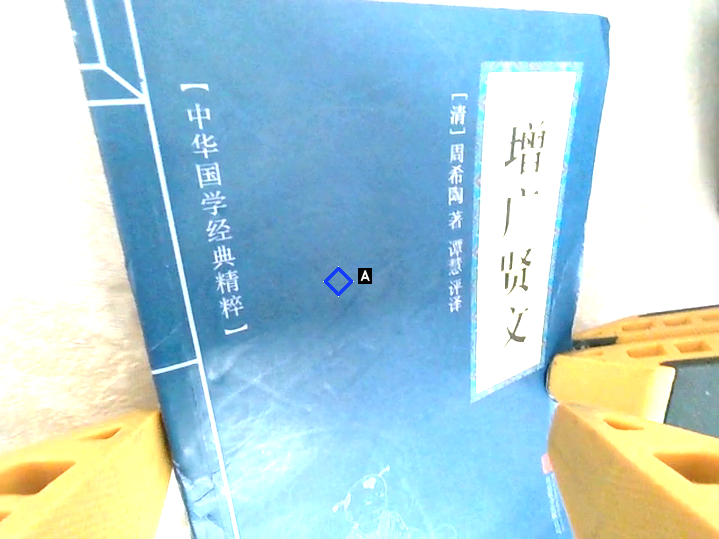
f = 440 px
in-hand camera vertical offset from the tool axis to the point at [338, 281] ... Up: 1.0 in.
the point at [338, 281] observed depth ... 3.9 in.
